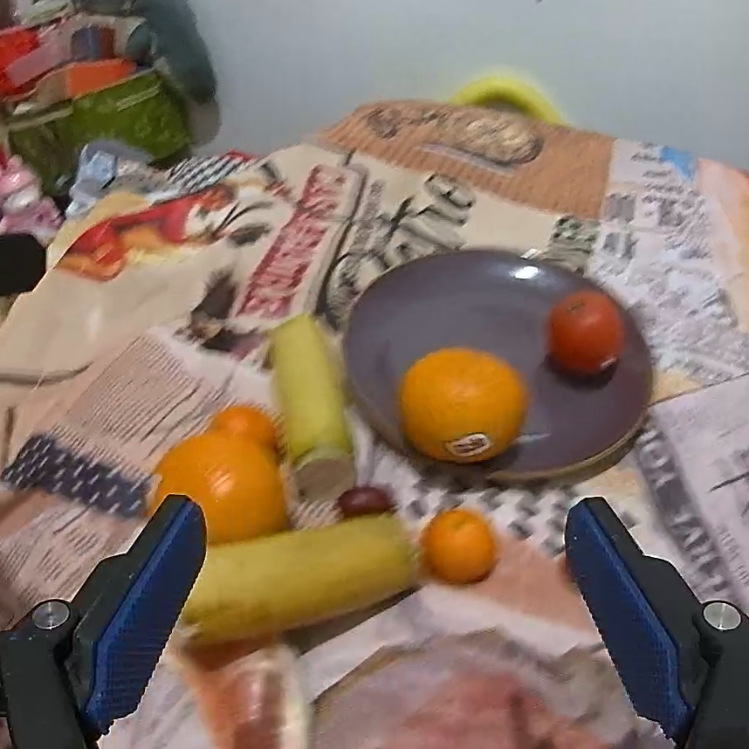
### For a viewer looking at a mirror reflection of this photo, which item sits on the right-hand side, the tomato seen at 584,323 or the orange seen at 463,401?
the orange

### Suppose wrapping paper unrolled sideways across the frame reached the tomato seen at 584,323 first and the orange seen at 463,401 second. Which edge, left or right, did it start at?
right

